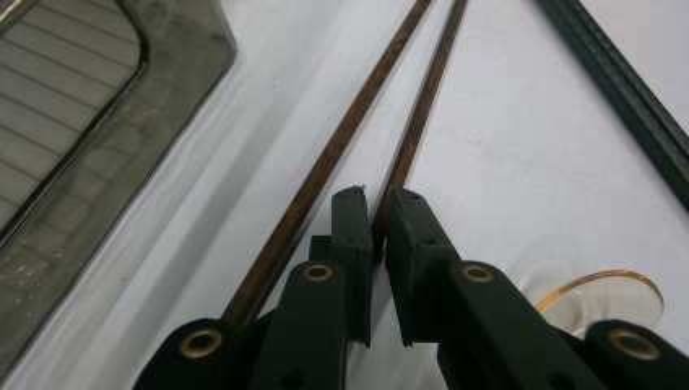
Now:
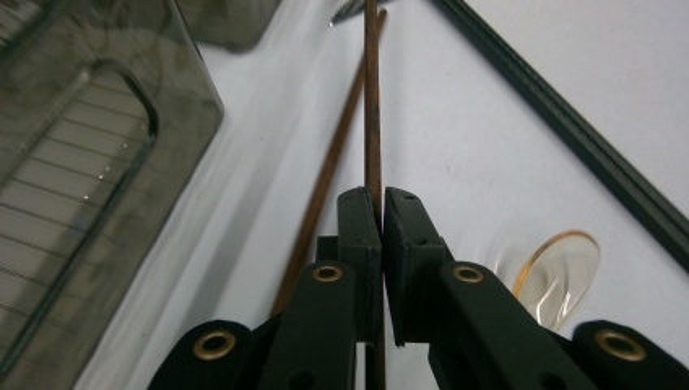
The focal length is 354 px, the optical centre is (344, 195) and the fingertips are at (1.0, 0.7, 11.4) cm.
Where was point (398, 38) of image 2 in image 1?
out of view
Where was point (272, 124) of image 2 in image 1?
[287, 70]
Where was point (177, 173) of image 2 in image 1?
[178, 112]
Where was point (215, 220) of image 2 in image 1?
[212, 167]
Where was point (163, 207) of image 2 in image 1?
[158, 147]
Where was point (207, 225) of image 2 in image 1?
[203, 171]
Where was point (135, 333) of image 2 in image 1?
[115, 277]
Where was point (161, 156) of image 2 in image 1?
[158, 90]
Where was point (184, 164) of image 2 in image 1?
[186, 104]
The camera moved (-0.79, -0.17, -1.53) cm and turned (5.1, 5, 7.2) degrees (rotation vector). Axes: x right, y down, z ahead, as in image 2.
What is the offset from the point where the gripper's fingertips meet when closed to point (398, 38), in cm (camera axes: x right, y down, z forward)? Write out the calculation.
Match in image 1: out of view, so can't triangulate
Depth ≈ 17.7 cm
Right of the camera = (x - centre x) · depth / focal length = (398 - 344) · 17.7 / 354 = 2.7 cm
Down from the camera = (y - centre y) · depth / focal length = (38 - 195) · 17.7 / 354 = -7.9 cm
From the fingertips = (right, down, depth) - fingertips = (2.7, -7.9, 17.7) - (1.0, 0.7, 11.4) = (1.7, -8.6, 6.3) cm
If I closed now, would that point be between the fingertips? no
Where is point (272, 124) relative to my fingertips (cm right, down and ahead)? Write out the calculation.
Match in image 1: (287, 70)
Lens distortion: small
Without the rotation = (287, 70) rotated by (-5.1, -5, -7.2) degrees = (243, 112)
Shift in x = 243 - 272 = -29 px
Pixels from centre = 243 - 344 = -101 px
Depth = (focal length · move right - pixels from centre · move ahead) / shift = (354 · (-0.79) - (-101) · (-1.53)) / (-29) = (-279.66 - 154.53) / (-29) = -434.19 / (-29) = 15.0 cm
Right of the camera = (x - centre x) · depth / focal length = (272 - 344) · 15.0 / 354 = -3.1 cm
Down from the camera = (y - centre y) · depth / focal length = (124 - 195) · 15.0 / 354 = -3.0 cm
From the fingertips = (right, down, depth) - fingertips = (-3.1, -3.0, 15.0) - (1.0, 0.7, 11.4) = (-4.1, -3.7, 3.6) cm
If I closed now, would that point be between the fingertips? no
